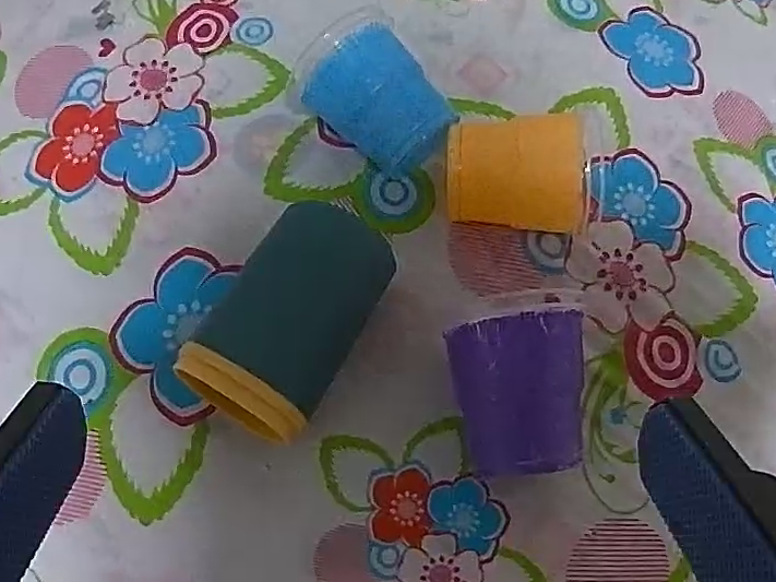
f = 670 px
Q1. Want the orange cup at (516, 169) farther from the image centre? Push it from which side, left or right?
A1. left

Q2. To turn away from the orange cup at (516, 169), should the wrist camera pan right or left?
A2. left

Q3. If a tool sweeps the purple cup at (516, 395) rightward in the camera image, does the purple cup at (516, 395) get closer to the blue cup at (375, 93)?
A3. no

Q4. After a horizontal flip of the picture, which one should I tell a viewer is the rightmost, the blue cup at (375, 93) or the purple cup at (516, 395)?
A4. the blue cup

